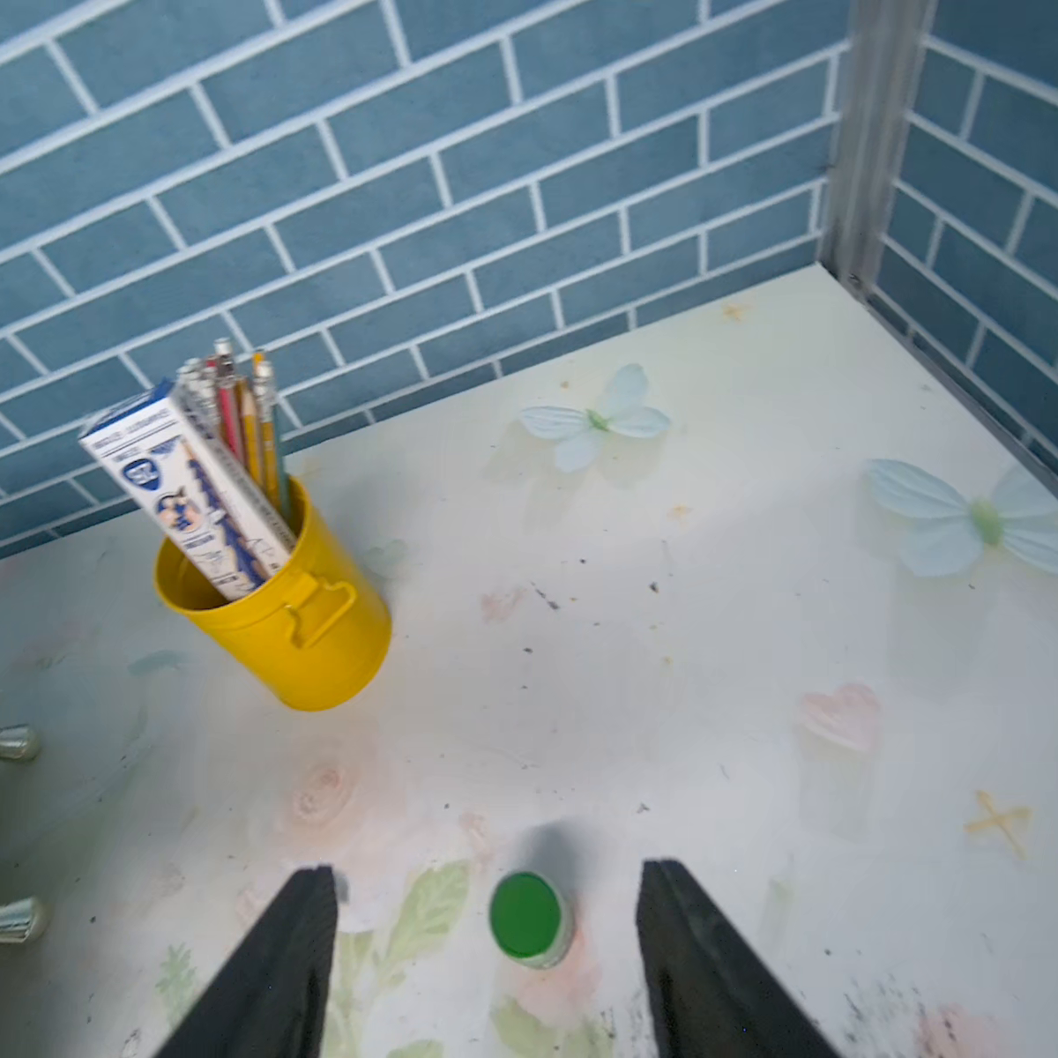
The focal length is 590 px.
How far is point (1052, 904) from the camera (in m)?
0.239
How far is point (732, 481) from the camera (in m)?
0.402
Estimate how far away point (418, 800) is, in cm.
33.8
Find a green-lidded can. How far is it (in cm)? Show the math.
Position in the image: (529, 909)
Endpoints: (502, 949), (558, 892)
Span in the image = √((558 - 502)² + (949 - 892)²) = 80 px
True span ≈ 3.3 cm
Distance = focal length · true span / span in the image = 590 · 3.3 / 80 = 24.3 cm
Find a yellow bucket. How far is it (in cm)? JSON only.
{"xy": [306, 629], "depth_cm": 33.6}
